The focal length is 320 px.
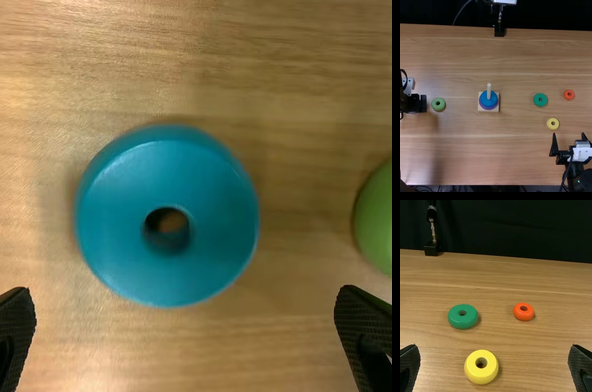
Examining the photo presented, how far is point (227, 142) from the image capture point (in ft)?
0.38

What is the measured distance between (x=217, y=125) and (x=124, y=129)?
3.3 cm

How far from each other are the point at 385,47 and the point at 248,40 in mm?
48

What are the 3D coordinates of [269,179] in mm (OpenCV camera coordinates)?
(27, -6, 120)

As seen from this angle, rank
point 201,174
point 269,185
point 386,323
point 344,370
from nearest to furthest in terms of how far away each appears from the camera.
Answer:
point 386,323 → point 201,174 → point 269,185 → point 344,370

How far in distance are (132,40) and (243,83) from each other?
0.04m

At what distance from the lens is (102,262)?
0.333ft

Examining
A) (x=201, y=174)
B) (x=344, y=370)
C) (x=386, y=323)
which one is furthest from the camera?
(x=344, y=370)

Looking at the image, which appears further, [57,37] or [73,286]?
[73,286]

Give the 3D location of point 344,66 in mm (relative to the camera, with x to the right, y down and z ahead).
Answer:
(51, -45, 111)

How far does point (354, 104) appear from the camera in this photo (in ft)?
0.38

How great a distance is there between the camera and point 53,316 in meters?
0.13

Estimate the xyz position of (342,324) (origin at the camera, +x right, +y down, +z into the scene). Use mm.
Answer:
(36, 32, 81)

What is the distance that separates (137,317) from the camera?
0.13m

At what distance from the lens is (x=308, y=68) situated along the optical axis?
0.11m

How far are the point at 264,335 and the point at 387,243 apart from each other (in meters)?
0.06

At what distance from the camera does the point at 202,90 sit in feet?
0.36

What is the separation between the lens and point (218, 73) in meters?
0.11

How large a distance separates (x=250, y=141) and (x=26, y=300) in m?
0.09

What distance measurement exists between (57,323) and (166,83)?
105 mm

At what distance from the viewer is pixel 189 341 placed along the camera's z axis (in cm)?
13.8

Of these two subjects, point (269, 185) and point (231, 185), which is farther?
point (269, 185)

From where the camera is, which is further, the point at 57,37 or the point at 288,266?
the point at 288,266
